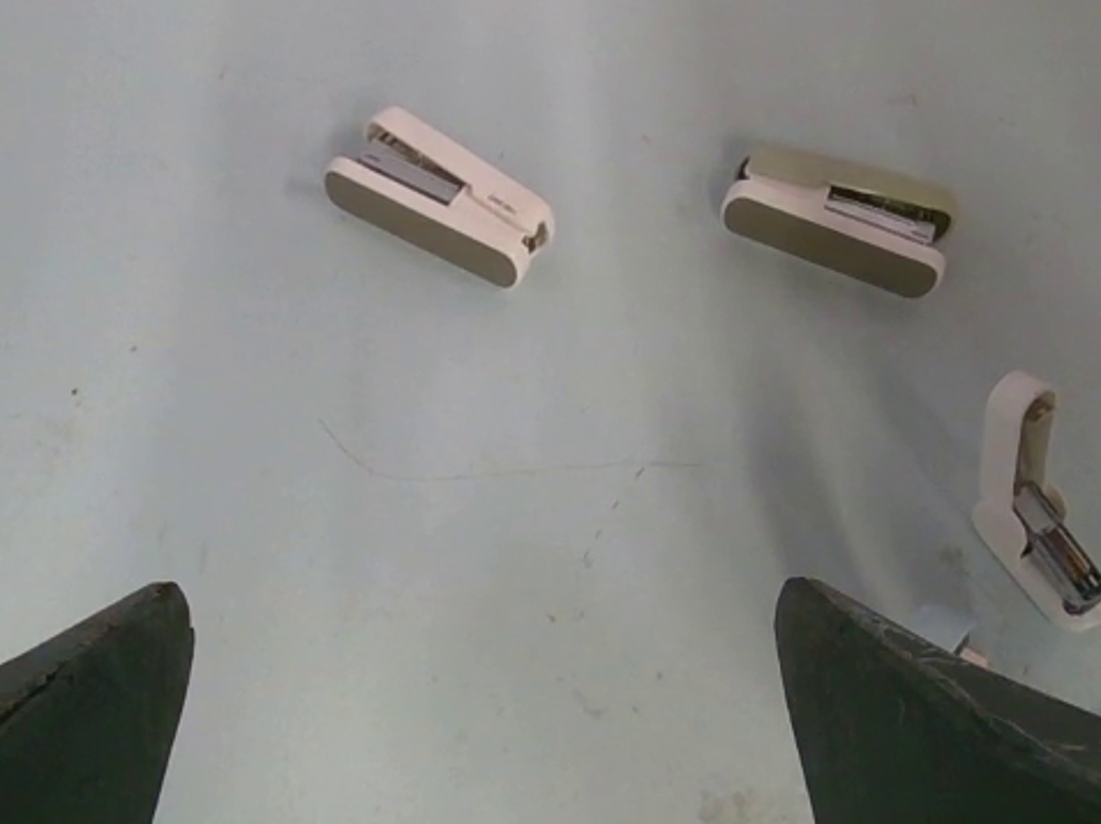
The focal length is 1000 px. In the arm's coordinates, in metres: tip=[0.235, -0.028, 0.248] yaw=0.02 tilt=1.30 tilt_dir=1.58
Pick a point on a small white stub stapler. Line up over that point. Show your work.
Small white stub stapler: pixel (421, 188)
Where the gripper would land: (470, 792)
Offset right in the picture ≈ -0.025 m
Offset up in the picture ≈ 0.262 m
Picture right, in the arm's axes = (cos(yaw), sin(yaw)) = (cos(0.02), sin(0.02)) = (1.000, 0.020)
Picture up, in the arm's axes = (-sin(yaw), cos(yaw)) = (-0.020, 1.000)
Move = offset right × picture right + offset up × picture up = -0.025 × (1.000, 0.020) + 0.262 × (-0.020, 1.000) = (-0.030, 0.262) m
New position = tip + move = (0.235, -0.028) + (-0.030, 0.262) = (0.205, 0.234) m
Distance to move = √((-0.030)² + 0.262²) = 0.264 m
Already lined up (within 0.02 m)? 0.264 ≥ 0.02, so no
